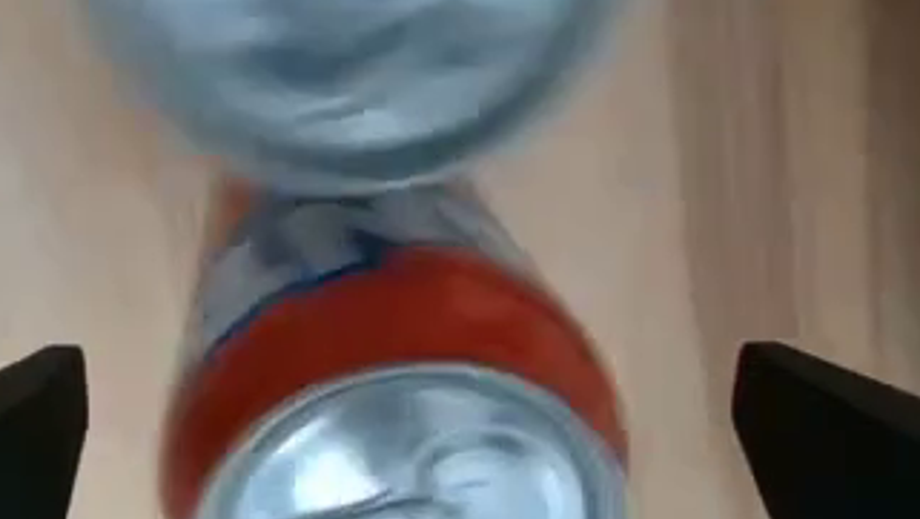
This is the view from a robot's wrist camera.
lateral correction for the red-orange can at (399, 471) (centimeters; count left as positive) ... 0.3
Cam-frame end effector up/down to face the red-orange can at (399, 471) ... down
